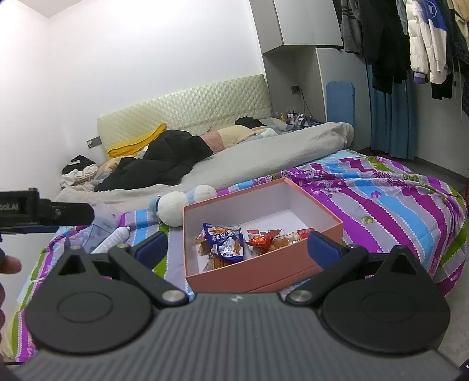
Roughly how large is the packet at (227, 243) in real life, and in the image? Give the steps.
Actual size ≈ 9.9 cm
Edge pixels: (207, 241), (243, 245)
Size in the image = sqrt((243 - 207)^2 + (245 - 241)^2) = 36 px
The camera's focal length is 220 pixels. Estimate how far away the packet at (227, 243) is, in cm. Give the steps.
Distance from the camera = focal length * actual size / size in the image = 220 * 9.9 / 36 = 60.5 cm
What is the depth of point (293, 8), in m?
1.516
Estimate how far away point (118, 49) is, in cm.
172.0
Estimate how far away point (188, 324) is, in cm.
4.5
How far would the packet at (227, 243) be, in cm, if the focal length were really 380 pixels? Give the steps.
Distance from the camera = focal length * actual size / size in the image = 380 * 9.9 / 36 = 104.5 cm
